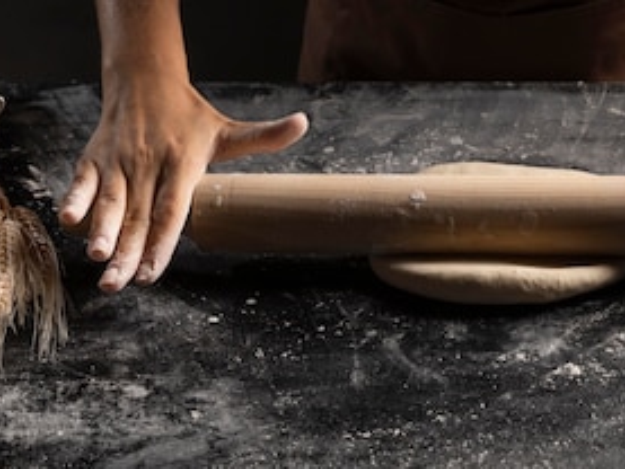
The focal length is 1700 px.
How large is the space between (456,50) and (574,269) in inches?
17.4

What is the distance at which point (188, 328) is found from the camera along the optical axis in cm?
132

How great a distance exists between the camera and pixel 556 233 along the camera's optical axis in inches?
53.3

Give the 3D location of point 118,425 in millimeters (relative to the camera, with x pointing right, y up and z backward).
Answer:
(-137, -135, -1207)

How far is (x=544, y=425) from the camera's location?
119 cm

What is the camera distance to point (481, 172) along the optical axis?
1.47 meters

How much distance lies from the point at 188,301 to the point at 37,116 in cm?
38

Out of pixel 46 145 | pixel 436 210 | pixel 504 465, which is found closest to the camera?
pixel 504 465

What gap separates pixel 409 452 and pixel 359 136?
0.49 meters

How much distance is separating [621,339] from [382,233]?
0.21 metres

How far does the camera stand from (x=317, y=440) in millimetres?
1182

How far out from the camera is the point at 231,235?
1.39 metres

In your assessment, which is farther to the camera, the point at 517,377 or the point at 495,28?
the point at 495,28

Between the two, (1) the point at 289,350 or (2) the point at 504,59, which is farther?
(2) the point at 504,59

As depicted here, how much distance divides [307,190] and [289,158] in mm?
190

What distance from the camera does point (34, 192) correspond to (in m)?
1.53

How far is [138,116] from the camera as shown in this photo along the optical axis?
1.46 m

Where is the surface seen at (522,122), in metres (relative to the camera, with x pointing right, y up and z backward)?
(0.20, 0.11, -1.61)

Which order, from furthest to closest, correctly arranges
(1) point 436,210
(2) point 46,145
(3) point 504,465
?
(2) point 46,145 → (1) point 436,210 → (3) point 504,465

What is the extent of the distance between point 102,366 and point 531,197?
0.37 metres

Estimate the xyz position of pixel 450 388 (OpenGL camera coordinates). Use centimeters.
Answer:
(10, -11, -123)

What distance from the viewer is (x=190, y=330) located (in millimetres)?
1320
